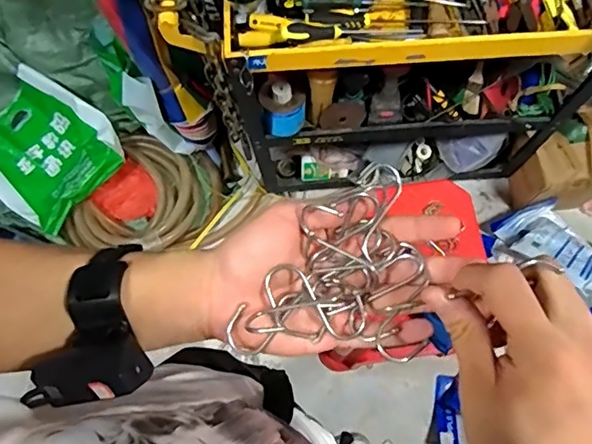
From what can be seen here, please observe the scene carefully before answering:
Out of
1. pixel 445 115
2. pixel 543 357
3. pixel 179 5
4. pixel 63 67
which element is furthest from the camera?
pixel 63 67

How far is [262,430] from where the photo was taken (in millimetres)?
424

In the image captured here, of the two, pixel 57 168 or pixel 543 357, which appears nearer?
pixel 543 357

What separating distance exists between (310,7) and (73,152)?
0.96 m

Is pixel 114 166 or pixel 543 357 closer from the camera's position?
pixel 543 357

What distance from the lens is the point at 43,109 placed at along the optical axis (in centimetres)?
156.3

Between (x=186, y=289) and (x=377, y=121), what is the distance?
35.03 inches

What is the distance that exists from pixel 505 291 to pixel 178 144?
55.04 inches

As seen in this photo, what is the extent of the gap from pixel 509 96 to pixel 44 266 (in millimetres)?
1096

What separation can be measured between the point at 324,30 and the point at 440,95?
42.8 centimetres

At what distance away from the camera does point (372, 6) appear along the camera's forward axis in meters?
0.90

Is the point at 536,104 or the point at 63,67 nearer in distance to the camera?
the point at 536,104

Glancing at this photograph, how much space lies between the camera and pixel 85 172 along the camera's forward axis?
4.873 ft

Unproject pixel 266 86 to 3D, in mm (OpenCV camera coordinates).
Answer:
(-61, -285, 1098)

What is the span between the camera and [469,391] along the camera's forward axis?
0.902 feet

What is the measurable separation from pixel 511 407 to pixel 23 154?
1621 millimetres

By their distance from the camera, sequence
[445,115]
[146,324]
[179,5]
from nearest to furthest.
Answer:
[146,324]
[179,5]
[445,115]

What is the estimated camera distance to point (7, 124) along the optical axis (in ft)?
5.24

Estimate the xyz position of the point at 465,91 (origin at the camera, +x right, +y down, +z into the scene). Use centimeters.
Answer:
(37.1, -28.5, 113.2)

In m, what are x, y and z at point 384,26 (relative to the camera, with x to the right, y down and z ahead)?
(0.154, -0.337, 0.890)

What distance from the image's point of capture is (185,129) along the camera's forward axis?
4.773 feet

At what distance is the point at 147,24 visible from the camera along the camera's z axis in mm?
1172

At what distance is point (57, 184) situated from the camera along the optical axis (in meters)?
1.56
